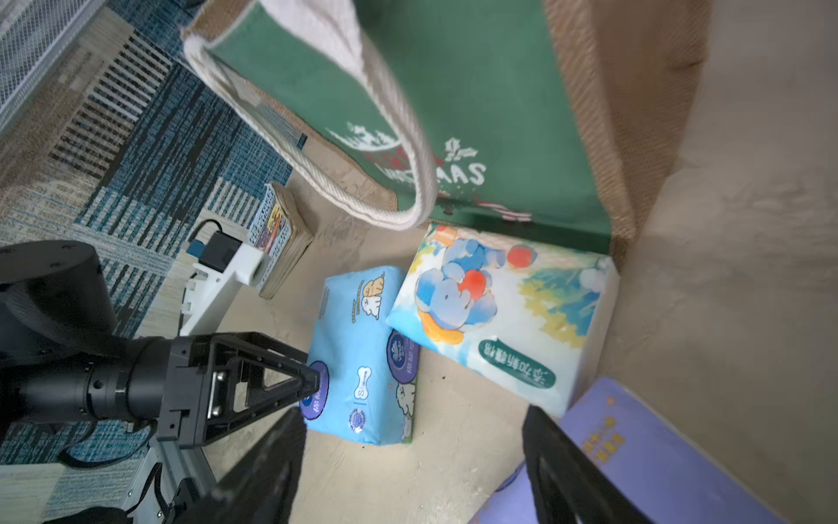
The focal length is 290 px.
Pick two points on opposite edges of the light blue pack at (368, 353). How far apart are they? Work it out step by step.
Actual span: about 10.4 cm
Edges: (310, 348), (417, 358)
Span in the image = sqrt((417 - 310)^2 + (358 - 348)^2) = 107 px
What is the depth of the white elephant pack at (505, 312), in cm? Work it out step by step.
Actual span: about 8.6 cm
Edges: (477, 372), (539, 242)
Span in the image = sqrt((539 - 477)^2 + (372 - 242)^2) = 144 px
Distance from the camera = focal length * actual span / span in the image = 290 * 8.6 / 144 = 17.3 cm
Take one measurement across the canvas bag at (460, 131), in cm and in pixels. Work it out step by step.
Actual span: about 30.5 cm
Edges: (257, 131), (682, 131)
Span in the image = 682 - 257 = 425 px
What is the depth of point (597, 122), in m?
0.12
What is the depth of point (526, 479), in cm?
14.8
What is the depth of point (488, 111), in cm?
13.4
